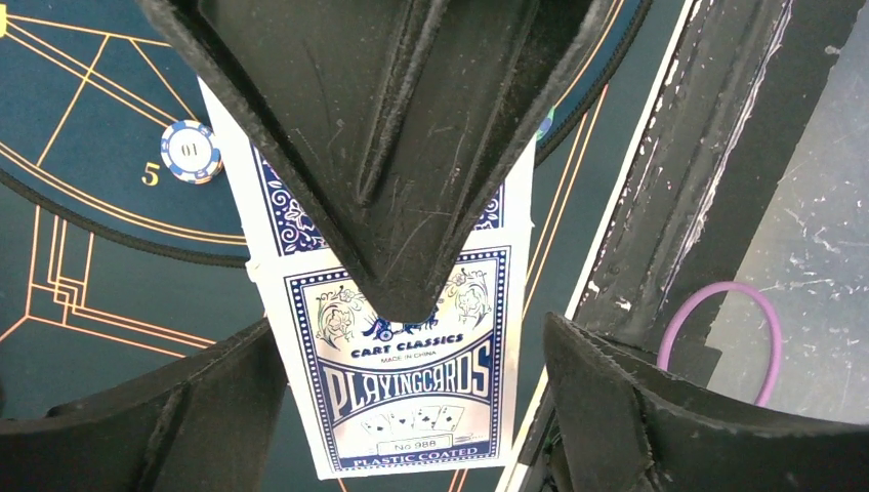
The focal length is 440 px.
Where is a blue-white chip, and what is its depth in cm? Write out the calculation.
Location: (189, 151)
Edges: (179, 121), (200, 183)
Apparent span = √((200 - 179)² + (183 - 121)²) = 65 px
Actual span ≈ 4.3 cm
Distance from the camera = focal length × actual span / apparent span = 440 × 4.3 / 65 = 29.1 cm
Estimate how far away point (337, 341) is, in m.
0.109
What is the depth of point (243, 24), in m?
0.065
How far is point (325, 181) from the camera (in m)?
0.080
